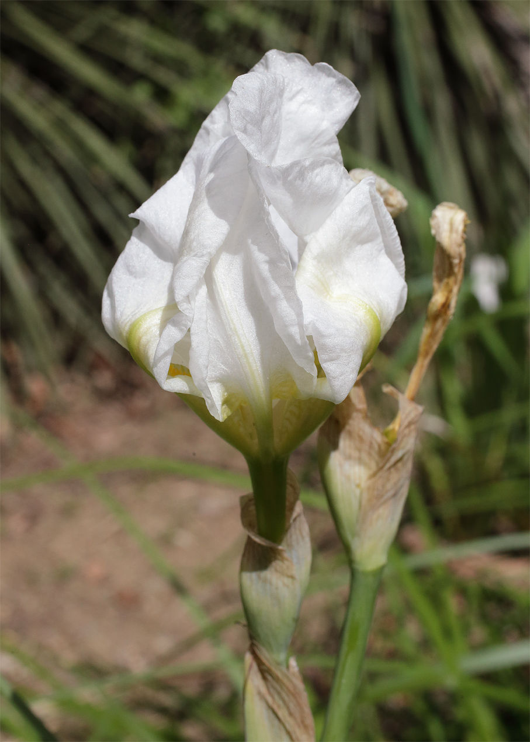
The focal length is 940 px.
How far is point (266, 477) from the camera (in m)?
0.225
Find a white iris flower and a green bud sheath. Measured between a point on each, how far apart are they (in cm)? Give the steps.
White iris flower: pixel (260, 255), depth ≈ 20.9 cm
Green bud sheath: pixel (275, 575), depth ≈ 23.3 cm
Difference in the image plane ≈ 7.7 cm
Depth difference = 23.3 - 20.9 = 2.4 cm
Distance = √(difference in the image plane² + depth difference²) = √(7.7² + 2.4²) = 8.1 cm
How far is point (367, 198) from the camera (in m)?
0.219
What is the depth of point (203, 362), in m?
0.211
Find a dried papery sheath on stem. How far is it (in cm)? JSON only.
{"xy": [387, 452], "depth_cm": 25.0}
